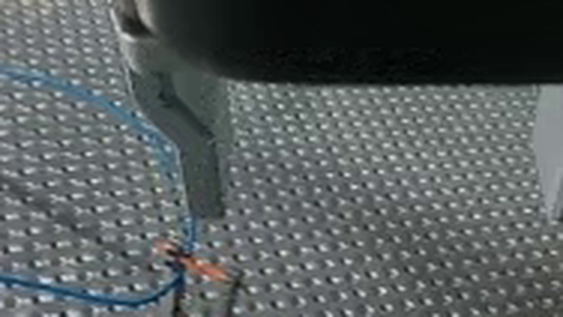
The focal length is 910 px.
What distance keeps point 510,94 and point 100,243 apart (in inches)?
15.42

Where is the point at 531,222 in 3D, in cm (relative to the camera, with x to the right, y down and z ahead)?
(18.6, 4.8, 67.1)

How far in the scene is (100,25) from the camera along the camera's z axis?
780mm

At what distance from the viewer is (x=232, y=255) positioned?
23.75 inches

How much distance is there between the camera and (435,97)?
0.775 m

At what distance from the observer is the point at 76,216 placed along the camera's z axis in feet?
1.997

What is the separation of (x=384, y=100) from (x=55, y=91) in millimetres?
265

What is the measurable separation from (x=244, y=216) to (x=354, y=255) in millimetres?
81

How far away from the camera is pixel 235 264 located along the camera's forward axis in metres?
0.596

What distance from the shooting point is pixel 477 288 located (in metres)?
0.613

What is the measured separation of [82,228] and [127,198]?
0.133ft

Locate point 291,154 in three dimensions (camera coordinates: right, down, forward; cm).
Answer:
(0.8, -0.3, 69.1)

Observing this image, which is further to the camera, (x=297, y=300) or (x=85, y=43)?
(x=85, y=43)

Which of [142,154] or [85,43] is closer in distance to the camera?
[142,154]

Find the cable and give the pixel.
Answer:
(46, 82)

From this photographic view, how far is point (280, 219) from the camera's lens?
63.5cm

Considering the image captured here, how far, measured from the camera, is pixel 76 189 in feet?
2.060

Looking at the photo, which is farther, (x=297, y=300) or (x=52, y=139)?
(x=52, y=139)
